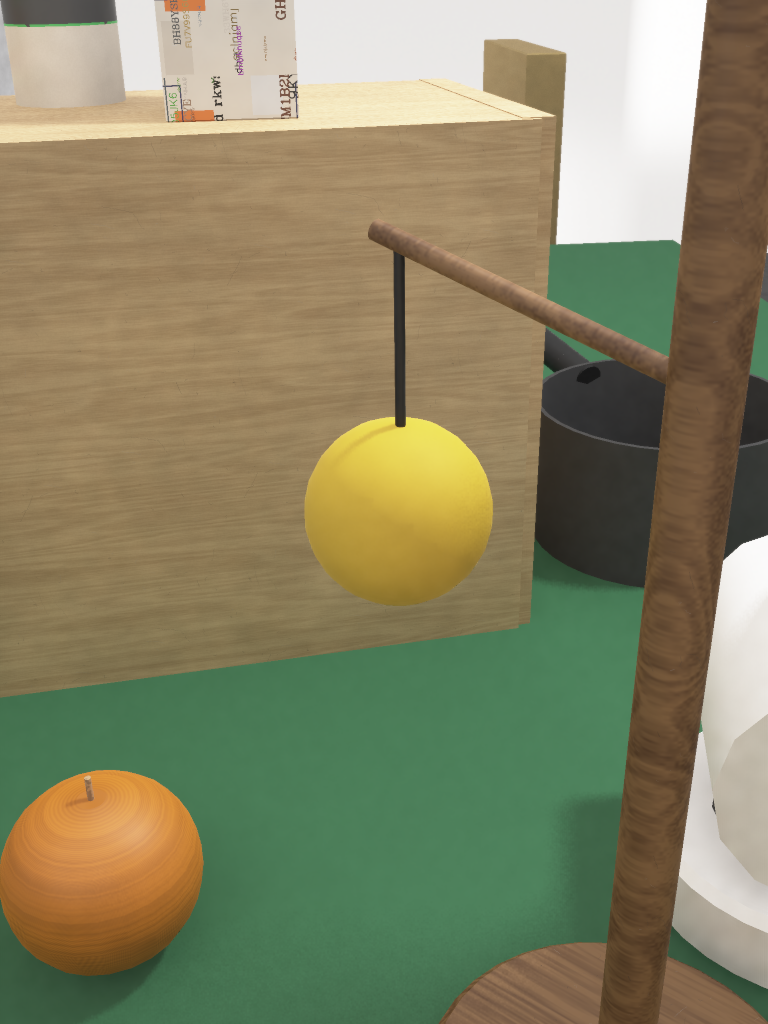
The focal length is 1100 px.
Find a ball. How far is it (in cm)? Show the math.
Location: (398, 511)
Endpoints: (304, 511), (492, 511)
Span in the image = 492 - 304 = 188 px
Real span ≈ 5.5 cm
Distance = focal length × real span / span in the image = 1100 × 5.5 / 188 = 32.2 cm
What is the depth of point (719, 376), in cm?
24.4
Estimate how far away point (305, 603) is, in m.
0.61
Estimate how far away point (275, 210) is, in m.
0.51
